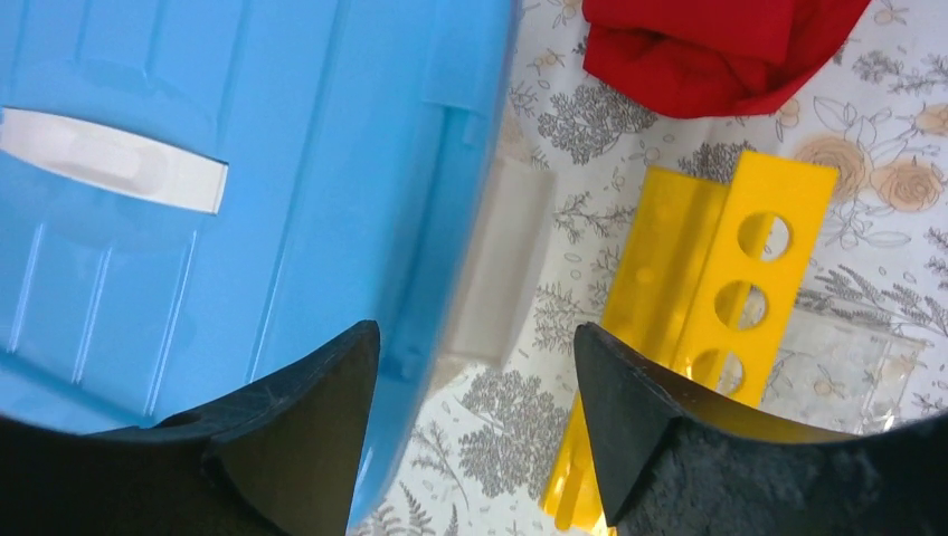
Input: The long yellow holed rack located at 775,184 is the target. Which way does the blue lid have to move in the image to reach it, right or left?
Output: Right
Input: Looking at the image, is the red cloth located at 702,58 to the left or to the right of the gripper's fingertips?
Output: Right
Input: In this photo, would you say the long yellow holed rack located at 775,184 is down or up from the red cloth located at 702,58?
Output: Down
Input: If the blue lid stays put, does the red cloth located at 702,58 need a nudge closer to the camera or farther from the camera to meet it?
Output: Closer
